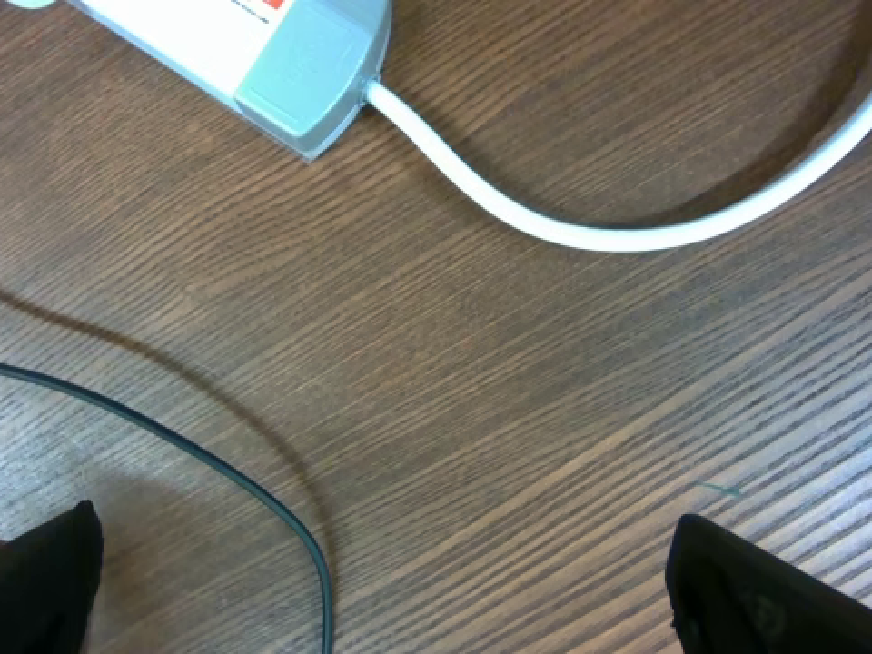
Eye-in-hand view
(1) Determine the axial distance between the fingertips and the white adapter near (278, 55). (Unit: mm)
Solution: roughly 145 millimetres
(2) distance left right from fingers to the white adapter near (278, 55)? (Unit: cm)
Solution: 3.6 centimetres to the left
